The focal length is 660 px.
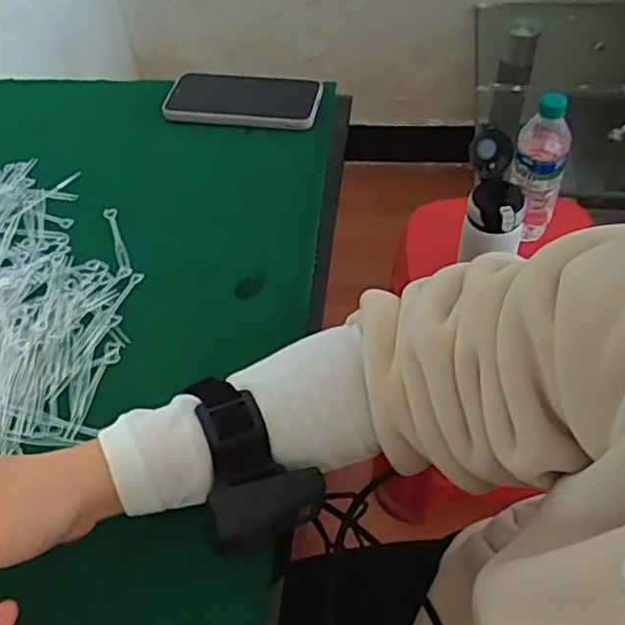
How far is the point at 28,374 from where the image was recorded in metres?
0.48

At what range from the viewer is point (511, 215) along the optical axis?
2.563ft

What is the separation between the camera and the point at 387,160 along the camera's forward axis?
172.8 cm

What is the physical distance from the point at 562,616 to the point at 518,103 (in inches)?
44.38

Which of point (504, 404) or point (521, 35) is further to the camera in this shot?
point (521, 35)

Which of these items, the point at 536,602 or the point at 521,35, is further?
the point at 521,35

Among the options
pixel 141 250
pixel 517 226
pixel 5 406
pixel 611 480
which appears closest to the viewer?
pixel 611 480

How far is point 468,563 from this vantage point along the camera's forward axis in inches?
18.79

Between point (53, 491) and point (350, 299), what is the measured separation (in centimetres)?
118.1

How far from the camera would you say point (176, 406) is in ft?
1.29

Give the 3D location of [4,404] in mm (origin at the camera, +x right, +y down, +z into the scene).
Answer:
(-217, 65, 467)

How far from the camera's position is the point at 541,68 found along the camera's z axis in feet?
4.10

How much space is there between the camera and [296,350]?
42.7cm

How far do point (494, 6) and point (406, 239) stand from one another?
675 millimetres

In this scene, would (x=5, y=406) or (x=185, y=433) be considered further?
(x=5, y=406)

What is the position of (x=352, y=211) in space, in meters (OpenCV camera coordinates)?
(0.094, -0.240, 1.569)

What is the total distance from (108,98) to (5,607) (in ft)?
1.67

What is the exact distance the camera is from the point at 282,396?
15.89 inches

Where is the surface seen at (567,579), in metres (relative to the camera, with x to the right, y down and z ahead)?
(0.110, 0.115, 0.286)

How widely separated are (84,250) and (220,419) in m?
0.25

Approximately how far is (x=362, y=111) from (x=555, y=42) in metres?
0.50

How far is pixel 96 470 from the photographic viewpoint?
0.37 metres

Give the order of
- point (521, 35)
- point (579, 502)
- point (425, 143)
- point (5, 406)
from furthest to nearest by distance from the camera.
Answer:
point (425, 143) → point (521, 35) → point (5, 406) → point (579, 502)
